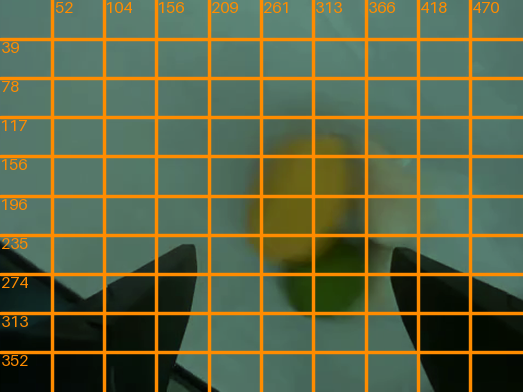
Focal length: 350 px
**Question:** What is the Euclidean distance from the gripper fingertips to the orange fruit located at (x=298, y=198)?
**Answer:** Around 6.3 cm, I'd say.

